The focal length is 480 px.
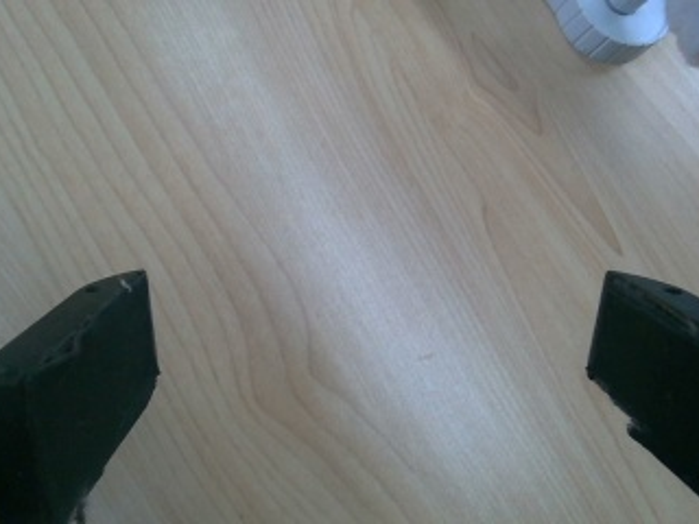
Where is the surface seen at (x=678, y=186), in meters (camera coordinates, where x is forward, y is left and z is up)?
(0.256, -0.173, 0.040)

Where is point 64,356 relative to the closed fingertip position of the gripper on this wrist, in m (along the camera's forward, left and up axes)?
(-0.051, 0.042, -0.004)

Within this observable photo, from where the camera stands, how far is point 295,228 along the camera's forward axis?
208mm

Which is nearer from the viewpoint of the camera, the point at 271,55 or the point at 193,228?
the point at 193,228

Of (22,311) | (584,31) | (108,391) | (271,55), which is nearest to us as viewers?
(108,391)

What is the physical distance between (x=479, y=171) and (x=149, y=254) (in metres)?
0.16

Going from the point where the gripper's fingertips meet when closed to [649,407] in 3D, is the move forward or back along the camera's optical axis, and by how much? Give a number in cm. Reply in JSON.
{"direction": "back", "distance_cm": 3.5}

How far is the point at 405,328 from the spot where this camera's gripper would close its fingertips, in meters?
0.10

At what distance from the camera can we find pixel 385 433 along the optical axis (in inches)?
7.95

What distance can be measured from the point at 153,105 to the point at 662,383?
0.20 meters

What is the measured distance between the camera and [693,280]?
0.813 feet

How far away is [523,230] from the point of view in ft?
0.76

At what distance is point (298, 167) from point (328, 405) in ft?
0.34

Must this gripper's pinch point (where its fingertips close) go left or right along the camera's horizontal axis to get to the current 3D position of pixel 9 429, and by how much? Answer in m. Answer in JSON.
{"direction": "left", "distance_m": 0.045}

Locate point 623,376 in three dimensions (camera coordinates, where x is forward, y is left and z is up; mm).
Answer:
(83, -47, -20)

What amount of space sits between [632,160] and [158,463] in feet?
0.88

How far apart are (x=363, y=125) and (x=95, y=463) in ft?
0.61

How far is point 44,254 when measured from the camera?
18.4cm

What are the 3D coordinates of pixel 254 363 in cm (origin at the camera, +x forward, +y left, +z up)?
(19.5, 4.0, -4.2)

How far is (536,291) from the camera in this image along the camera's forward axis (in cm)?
22.8

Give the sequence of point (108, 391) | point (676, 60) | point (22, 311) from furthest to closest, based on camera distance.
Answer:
point (676, 60) → point (22, 311) → point (108, 391)

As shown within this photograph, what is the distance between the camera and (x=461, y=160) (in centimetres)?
23.1

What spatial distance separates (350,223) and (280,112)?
60mm

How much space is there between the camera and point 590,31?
249 mm

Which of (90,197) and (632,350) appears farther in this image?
(90,197)

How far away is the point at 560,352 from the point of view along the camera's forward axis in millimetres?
225

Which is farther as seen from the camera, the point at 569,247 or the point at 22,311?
the point at 569,247
